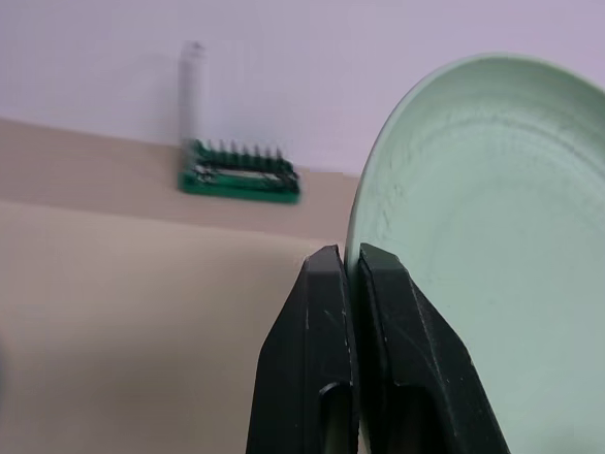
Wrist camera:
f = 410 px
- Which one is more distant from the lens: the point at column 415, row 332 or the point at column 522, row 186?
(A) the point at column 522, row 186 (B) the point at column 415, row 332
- (A)
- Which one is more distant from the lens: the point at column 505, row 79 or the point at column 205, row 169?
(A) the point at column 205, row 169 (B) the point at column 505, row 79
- (A)
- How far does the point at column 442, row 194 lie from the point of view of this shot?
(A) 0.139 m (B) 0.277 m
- (A)
